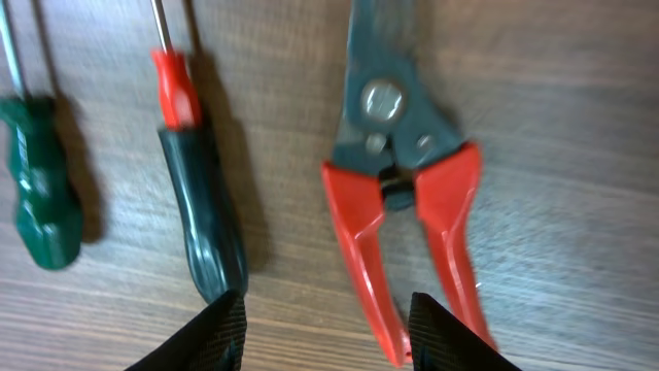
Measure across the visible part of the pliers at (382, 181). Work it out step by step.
Real size ~ 4.9 cm
Edge pixels: (326, 193), (481, 163)
Apparent size = sqrt((481 - 326)**2 + (193 - 163)**2) = 158 px
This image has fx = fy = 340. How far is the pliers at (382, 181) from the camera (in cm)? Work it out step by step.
Distance from the camera = focal length * real size / apparent size = 340 * 4.9 / 158 = 10.5 cm
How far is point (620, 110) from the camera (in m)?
0.105
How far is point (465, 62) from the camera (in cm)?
10.4
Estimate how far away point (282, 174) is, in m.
0.126
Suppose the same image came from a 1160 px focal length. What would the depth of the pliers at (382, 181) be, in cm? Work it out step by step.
Distance from the camera = focal length * real size / apparent size = 1160 * 4.9 / 158 = 36.0 cm
